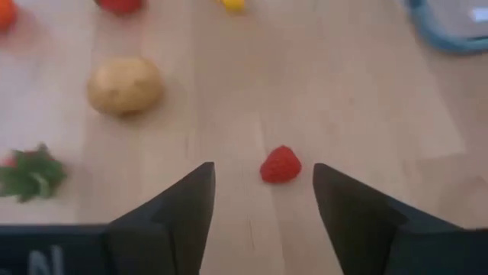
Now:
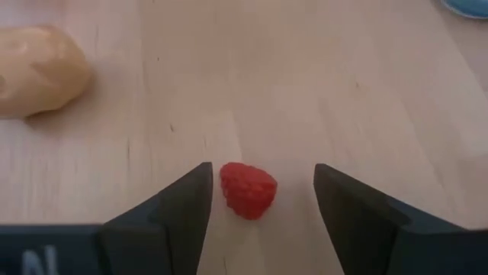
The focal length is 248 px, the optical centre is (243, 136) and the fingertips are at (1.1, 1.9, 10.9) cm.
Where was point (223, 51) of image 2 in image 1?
[253, 71]
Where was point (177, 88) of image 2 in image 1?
[219, 97]
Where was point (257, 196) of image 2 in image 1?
[282, 168]
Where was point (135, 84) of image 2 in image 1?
[191, 93]
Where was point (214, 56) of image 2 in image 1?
[247, 74]
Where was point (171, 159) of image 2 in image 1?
[214, 147]
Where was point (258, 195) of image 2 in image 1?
[283, 167]
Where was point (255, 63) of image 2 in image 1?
[276, 81]
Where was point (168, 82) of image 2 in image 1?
[213, 93]
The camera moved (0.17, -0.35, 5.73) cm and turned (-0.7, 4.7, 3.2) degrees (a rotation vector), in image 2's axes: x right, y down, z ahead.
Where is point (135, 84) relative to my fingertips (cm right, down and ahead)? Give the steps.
Match in image 1: (191, 93)
Lens distortion: small
With the camera's turn undone = (191, 93) rotated by (0.7, -4.7, -3.2) degrees = (167, 93)
Shift in x = 167 - 135 = 32 px
Pixels from centre = 167 - 243 = -76 px
Depth = (focal length * move right - pixels from centre * move ahead) / shift = (248 * 0.17 - (-76) * 5.73) / 32 = (42.16 - (-435.48)) / 32 = 477.64 / 32 = 14.9 cm
Right of the camera = (x - centre x) * depth / focal length = (135 - 243) * 14.9 / 248 = -6.5 cm
Down from the camera = (y - centre y) * depth / focal length = (84 - 136) * 14.9 / 248 = -3.1 cm
From the fingertips = (right, down, depth) - fingertips = (-6.5, -3.1, 14.9) - (1.1, 1.9, 10.9) = (-7.6, -5.0, 4.0) cm
Between the fingers? no
